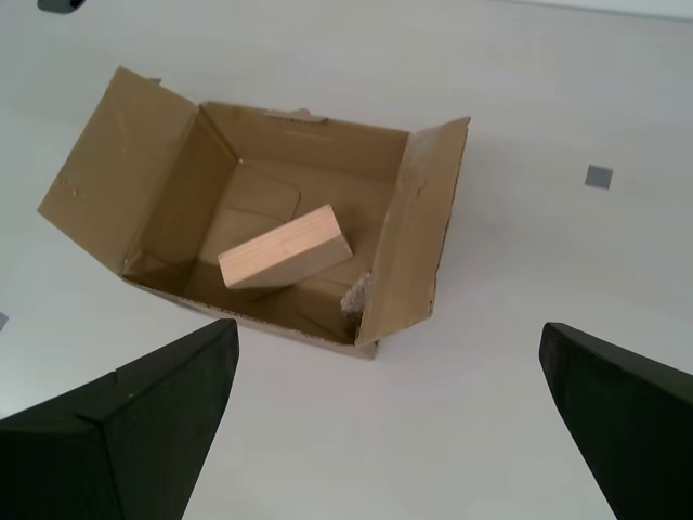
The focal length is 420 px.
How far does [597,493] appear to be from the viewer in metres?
0.363

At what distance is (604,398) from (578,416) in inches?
0.43

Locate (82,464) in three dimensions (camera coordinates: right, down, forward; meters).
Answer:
(-0.036, 0.027, 0.056)

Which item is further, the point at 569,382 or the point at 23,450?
the point at 569,382

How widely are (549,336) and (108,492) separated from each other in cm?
9.5

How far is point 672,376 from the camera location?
3.02 inches

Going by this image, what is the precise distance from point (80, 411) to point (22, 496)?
0.61 inches

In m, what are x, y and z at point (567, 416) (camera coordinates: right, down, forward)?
(0.048, 0.035, 0.097)

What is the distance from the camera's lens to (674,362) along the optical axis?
38.2cm

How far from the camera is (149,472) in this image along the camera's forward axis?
0.232ft

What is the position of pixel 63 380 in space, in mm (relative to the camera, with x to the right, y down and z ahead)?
(-327, 132, 468)

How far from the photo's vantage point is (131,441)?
65 millimetres

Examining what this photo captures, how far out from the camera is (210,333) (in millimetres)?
96

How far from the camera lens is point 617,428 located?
3.19 inches

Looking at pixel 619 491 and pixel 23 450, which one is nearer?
pixel 23 450

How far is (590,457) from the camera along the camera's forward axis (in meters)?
0.089

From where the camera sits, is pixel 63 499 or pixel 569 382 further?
pixel 569 382

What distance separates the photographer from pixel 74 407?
63 millimetres

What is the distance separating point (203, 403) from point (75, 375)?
1.580ft

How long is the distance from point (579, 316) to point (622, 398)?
0.361m

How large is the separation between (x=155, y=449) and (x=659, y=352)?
17.40 inches
